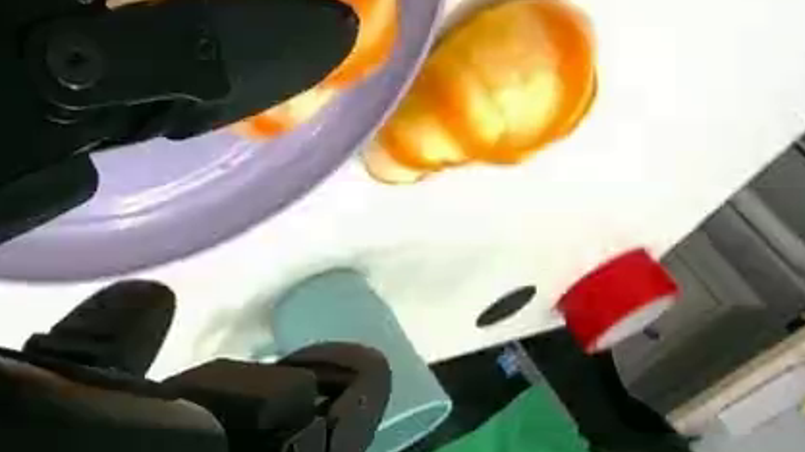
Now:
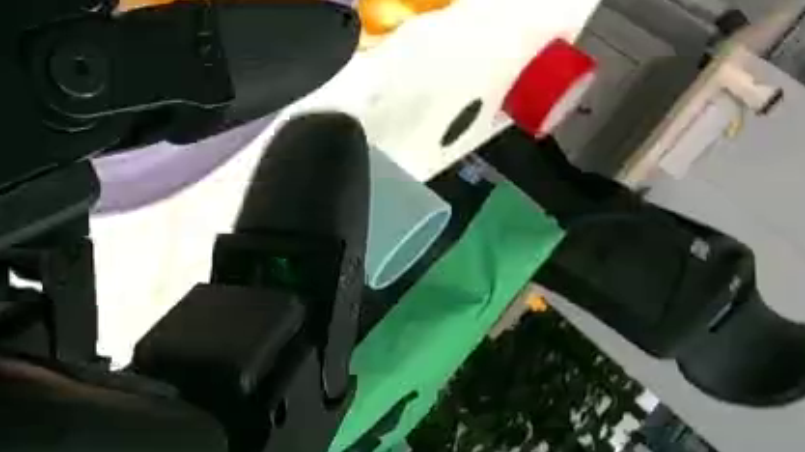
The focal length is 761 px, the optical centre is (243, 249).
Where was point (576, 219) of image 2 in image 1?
[610, 449]
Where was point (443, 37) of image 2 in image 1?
[503, 203]
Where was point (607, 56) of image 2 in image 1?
[690, 287]
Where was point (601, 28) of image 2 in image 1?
[690, 254]
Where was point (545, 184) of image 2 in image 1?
[588, 399]
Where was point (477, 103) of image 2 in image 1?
[530, 290]
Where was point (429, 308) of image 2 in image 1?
out of view
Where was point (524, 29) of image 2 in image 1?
[603, 225]
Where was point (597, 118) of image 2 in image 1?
[662, 348]
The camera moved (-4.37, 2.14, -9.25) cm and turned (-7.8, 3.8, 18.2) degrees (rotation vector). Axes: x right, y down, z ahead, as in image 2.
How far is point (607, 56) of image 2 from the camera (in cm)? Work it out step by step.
In image 1: (690, 287)
Lens distortion: small
Without the rotation = (690, 287) rotated by (7.8, -3.8, -18.2) degrees = (605, 54)
Disparity in x = 605 - 607 = -2 px, too small to triangulate
Estimated depth: about 215.1 cm
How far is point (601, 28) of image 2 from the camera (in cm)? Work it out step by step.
In image 1: (690, 254)
Lens distortion: small
Without the rotation = (690, 254) rotated by (7.8, -3.8, -18.2) degrees = (597, 23)
Disparity in y = 23 - 28 = -5 px, too small to triangulate
Estimated depth: about 215.7 cm
